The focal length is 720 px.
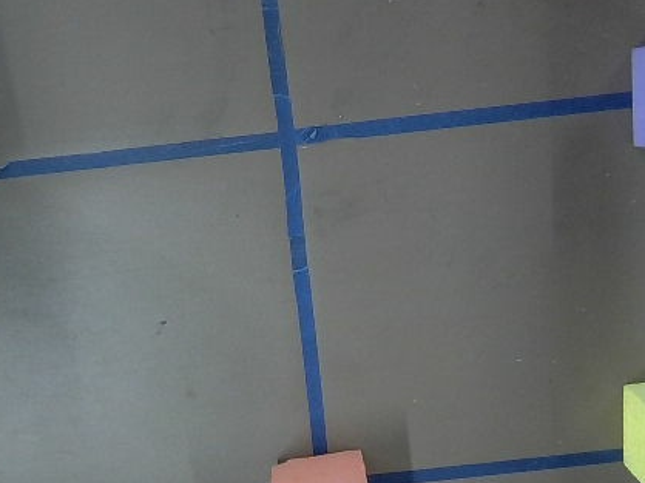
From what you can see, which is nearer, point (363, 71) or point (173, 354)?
point (363, 71)

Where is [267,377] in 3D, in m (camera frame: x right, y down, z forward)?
(-0.037, 0.091, 0.476)

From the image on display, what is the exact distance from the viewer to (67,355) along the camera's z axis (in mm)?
469

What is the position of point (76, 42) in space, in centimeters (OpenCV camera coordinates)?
(-14.8, -12.0, 43.2)

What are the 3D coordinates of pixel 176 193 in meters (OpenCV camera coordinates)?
(-0.092, -0.030, 0.451)

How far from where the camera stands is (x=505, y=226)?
0.460m

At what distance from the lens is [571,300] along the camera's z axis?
0.471 meters

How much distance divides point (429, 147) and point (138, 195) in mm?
185

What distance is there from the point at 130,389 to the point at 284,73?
0.230 m

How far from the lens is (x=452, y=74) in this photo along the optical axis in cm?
44.2

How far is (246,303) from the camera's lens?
0.466 m

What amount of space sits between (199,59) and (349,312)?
0.605 ft

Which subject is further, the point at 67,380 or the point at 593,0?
the point at 67,380

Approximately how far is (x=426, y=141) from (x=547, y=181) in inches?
3.17

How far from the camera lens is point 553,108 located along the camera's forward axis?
17.60 inches

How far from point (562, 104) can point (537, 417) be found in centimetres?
20.7

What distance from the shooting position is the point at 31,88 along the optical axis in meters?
0.436

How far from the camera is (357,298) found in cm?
46.7

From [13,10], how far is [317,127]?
0.636 feet

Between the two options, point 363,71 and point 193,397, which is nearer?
point 363,71

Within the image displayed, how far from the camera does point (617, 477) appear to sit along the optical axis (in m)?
0.496
